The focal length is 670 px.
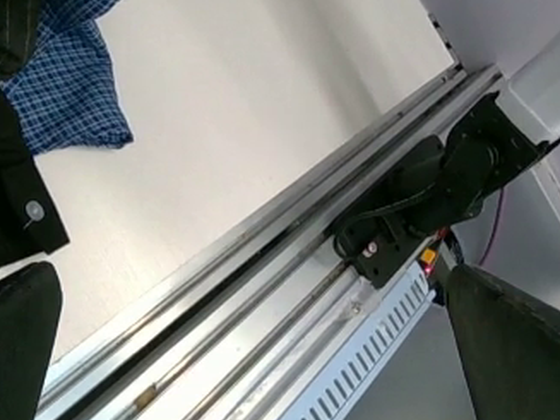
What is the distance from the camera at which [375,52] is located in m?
0.697

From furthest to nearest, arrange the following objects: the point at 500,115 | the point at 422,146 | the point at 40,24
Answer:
the point at 422,146, the point at 500,115, the point at 40,24

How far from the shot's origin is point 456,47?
853 millimetres

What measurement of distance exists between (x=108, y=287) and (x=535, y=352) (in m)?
0.352

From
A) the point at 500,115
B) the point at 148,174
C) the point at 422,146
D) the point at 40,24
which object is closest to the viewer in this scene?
the point at 40,24

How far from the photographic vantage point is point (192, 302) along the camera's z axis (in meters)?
0.464

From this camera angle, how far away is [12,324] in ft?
0.385

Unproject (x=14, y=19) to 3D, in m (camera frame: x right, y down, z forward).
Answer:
(-0.151, -0.108, 0.373)

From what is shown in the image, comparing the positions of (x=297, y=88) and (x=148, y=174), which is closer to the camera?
(x=148, y=174)

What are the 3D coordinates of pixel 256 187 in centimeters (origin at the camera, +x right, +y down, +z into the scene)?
(-1.9, -1.8, 53.0)

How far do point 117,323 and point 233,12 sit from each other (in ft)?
0.956

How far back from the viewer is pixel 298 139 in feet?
1.900

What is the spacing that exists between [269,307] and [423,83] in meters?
0.362

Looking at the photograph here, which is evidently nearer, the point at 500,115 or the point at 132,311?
the point at 132,311

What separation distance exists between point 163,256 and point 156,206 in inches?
1.38

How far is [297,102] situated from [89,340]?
0.287 metres

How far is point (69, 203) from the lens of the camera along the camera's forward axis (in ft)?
1.382

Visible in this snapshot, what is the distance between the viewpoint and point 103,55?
1.513 feet

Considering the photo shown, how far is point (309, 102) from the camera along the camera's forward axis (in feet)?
1.977

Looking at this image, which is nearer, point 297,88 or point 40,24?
point 40,24

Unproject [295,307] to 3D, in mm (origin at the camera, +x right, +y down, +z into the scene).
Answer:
(12, 75, 518)

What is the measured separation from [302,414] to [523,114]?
0.276 meters

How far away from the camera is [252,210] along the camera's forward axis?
52.2 cm
